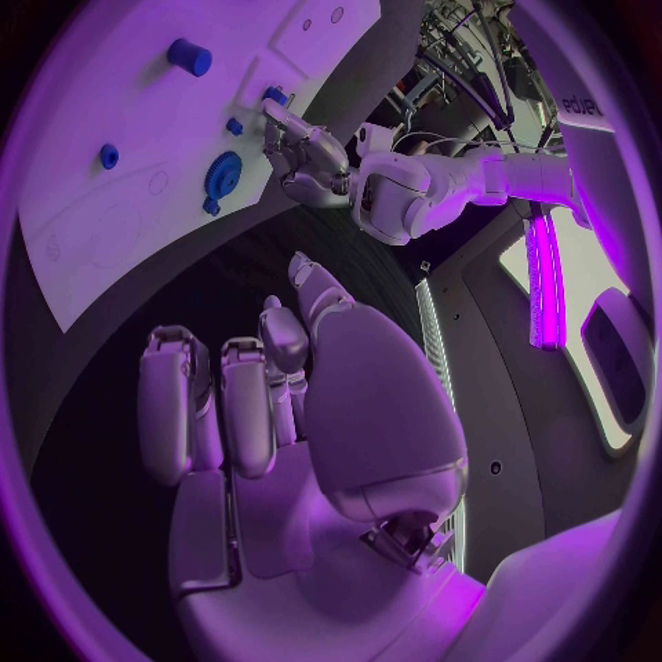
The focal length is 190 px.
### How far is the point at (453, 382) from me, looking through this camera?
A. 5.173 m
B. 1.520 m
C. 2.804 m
B

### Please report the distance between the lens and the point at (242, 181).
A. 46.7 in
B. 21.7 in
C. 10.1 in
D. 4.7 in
C

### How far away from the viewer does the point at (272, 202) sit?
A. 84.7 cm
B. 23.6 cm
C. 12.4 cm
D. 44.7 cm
D

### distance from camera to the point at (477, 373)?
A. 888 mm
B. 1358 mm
B

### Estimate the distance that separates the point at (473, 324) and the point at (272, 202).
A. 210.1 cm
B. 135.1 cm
A

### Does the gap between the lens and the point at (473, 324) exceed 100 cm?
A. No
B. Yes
B

